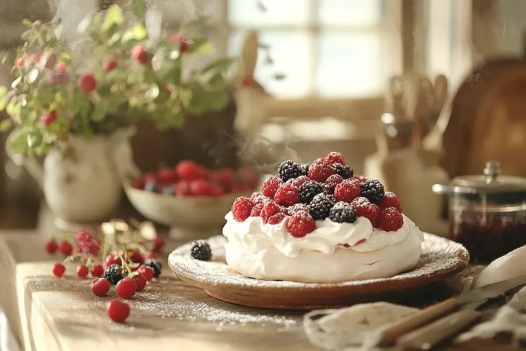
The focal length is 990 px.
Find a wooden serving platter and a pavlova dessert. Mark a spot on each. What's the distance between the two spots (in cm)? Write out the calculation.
Wooden serving platter: at (318, 294), depth ≈ 96.0 cm
Pavlova dessert: at (321, 227), depth ≈ 99.5 cm
Offset across the image ≈ 6.2 cm
Depth offset = 99.5 − 96.0 = 3.5 cm
Total distance = √(offset across the image² + depth offset²) = √(6.2² + 3.5²) = 7.1 cm
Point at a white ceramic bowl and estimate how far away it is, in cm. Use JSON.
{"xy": [183, 211], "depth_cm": 138.8}
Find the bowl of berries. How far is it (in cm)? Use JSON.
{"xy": [189, 197], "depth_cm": 138.2}
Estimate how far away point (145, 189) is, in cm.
140.7
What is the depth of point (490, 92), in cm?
170.4
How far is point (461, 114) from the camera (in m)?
1.693
